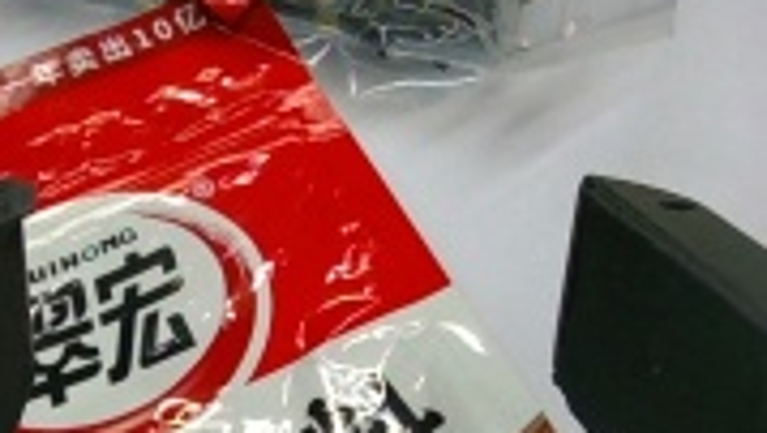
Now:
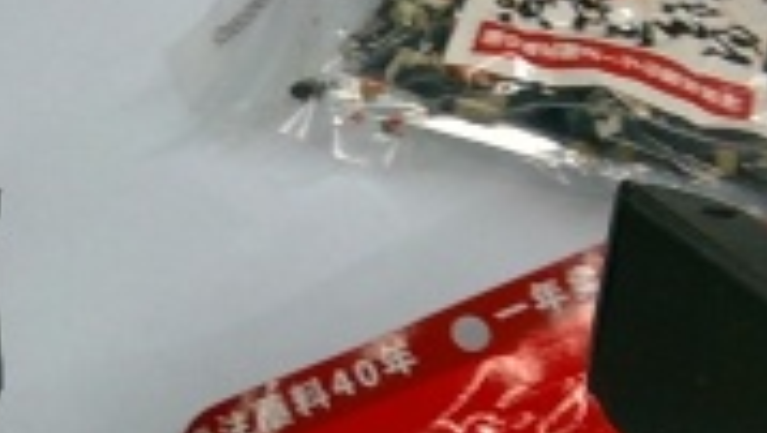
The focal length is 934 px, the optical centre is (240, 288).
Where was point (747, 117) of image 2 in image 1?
out of view
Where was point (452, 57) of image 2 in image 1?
out of view
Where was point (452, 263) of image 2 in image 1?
hidden
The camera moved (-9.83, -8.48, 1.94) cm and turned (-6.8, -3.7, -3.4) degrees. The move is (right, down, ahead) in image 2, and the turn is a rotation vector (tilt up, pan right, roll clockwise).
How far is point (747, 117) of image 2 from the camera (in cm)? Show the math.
Match in image 1: out of view, so can't triangulate
Depth ≈ 25.1 cm
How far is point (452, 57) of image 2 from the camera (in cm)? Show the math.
Match in image 1: out of view, so can't triangulate
Depth ≈ 27.1 cm
